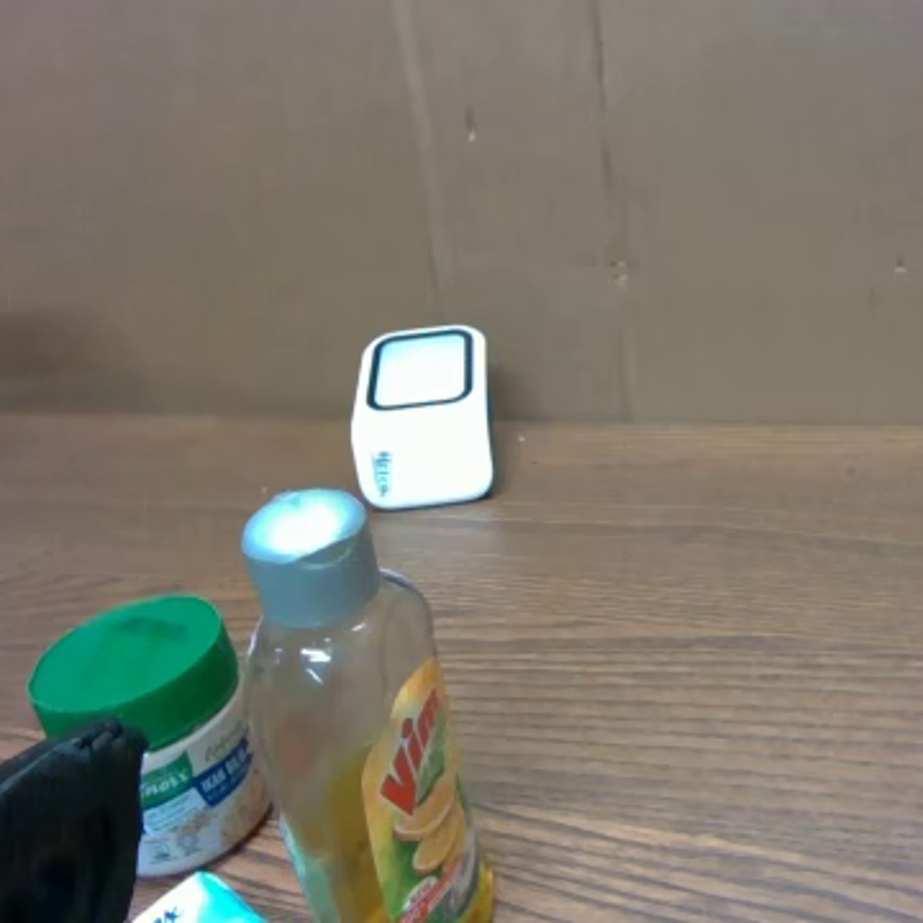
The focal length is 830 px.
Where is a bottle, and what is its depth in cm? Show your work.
Location: (344, 683)
Opposite edges: (251, 739), (443, 693)
Span in the image = √((443 − 251)² + (739 − 693)²) = 197 px
True span ≈ 5.2 cm
Depth = focal length × true span ÷ span in the image = 830 × 5.2 ÷ 197 = 21.9 cm
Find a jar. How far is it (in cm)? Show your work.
Location: (139, 667)
Opposite edges: (103, 617), (222, 855)
Span in the image = √((222 − 103)² + (855 − 617)²) = 266 px
True span ≈ 10.1 cm
Depth = focal length × true span ÷ span in the image = 830 × 10.1 ÷ 266 = 31.5 cm
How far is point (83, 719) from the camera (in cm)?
27.1
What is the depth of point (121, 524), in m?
0.581
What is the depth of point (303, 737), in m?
0.214
